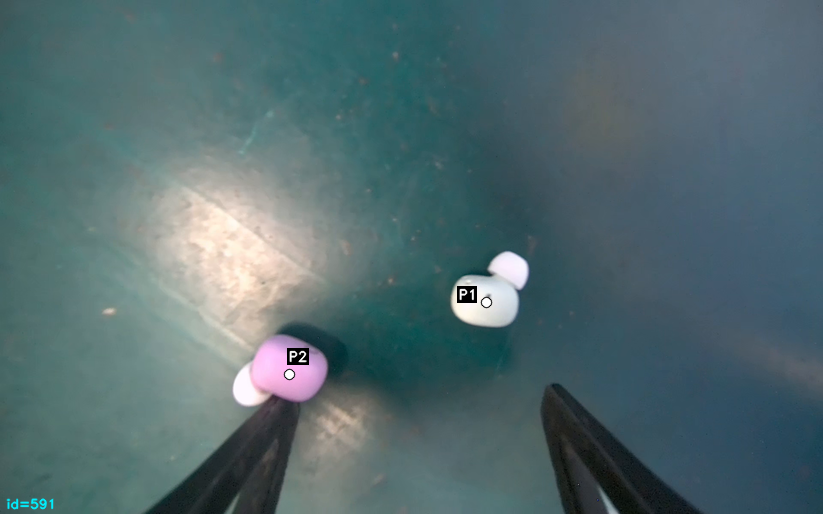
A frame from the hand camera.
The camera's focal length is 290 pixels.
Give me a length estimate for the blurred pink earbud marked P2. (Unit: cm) 2.9 cm
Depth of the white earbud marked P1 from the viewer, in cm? 9.3 cm
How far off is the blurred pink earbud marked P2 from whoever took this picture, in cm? 8.5 cm
